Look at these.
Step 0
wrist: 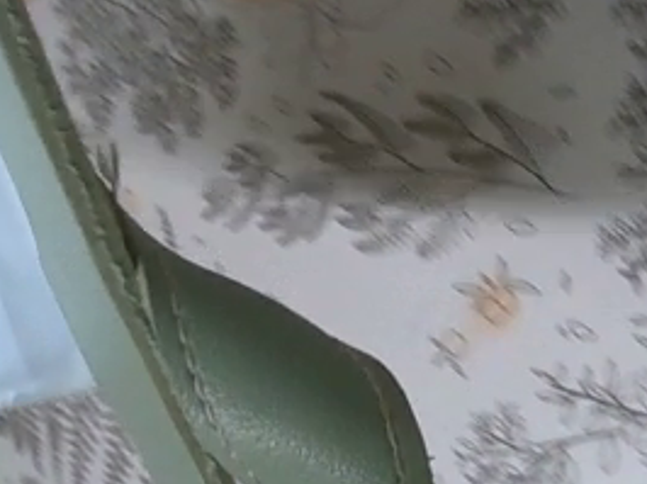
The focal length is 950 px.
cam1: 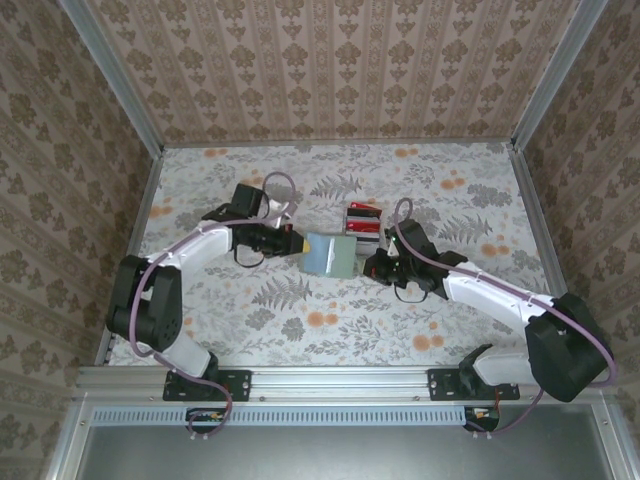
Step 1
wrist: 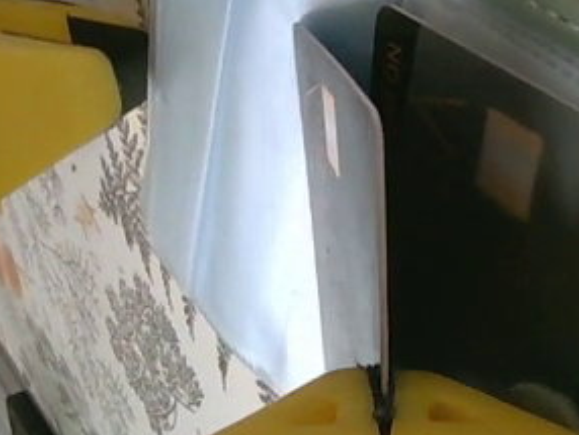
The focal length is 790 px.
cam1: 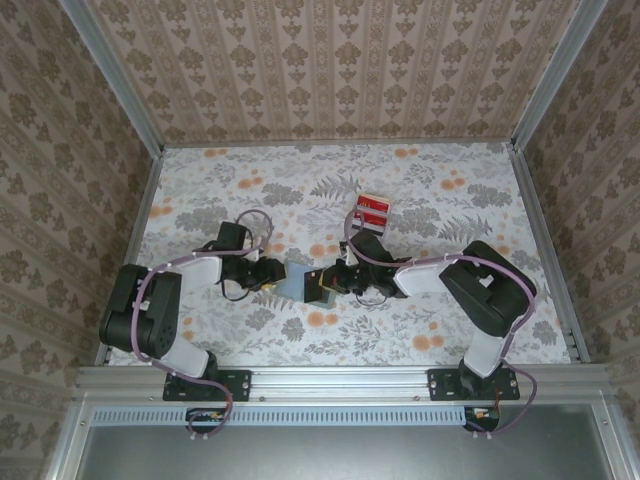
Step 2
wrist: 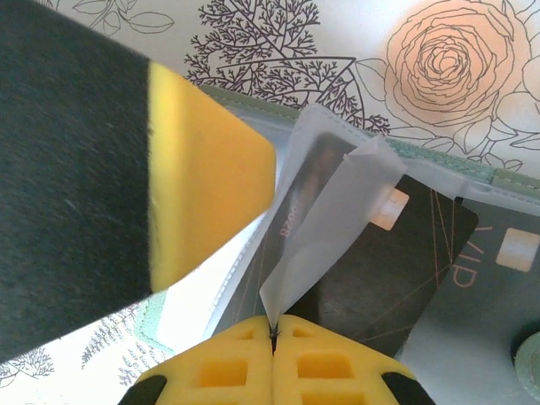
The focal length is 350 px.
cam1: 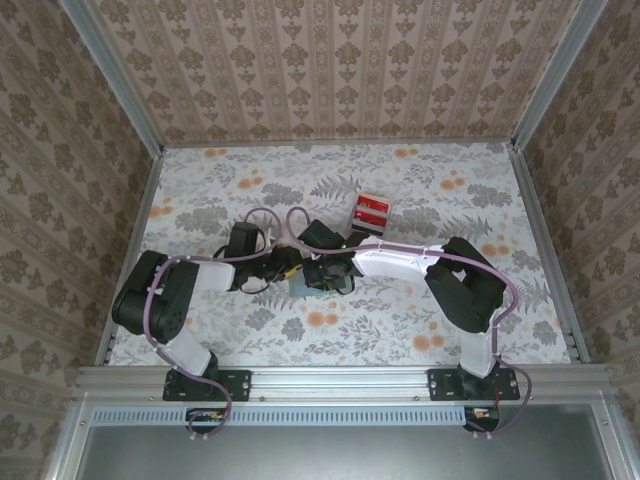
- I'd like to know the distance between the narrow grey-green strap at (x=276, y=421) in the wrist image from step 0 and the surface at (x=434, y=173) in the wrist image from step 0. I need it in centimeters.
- Approximately 11 centimetres
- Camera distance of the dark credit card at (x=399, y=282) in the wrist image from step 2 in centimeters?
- Approximately 11 centimetres
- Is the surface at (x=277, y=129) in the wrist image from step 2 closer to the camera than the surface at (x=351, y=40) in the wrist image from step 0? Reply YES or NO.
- YES
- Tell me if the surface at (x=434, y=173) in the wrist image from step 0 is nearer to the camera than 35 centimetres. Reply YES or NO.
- YES
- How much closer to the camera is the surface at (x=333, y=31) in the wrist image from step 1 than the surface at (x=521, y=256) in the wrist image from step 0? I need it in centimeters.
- 7 centimetres
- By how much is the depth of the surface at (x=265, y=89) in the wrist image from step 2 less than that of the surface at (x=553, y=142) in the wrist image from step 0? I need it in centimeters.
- 5 centimetres
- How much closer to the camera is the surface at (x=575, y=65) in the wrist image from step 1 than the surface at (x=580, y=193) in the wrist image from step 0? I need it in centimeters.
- 9 centimetres
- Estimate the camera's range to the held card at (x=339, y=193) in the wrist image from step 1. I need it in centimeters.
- Approximately 12 centimetres
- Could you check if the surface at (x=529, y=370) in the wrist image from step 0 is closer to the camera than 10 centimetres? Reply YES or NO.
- NO
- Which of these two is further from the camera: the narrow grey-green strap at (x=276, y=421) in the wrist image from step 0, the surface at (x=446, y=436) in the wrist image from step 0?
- The surface at (x=446, y=436) in the wrist image from step 0
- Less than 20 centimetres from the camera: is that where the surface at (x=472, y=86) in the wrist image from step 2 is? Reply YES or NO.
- YES
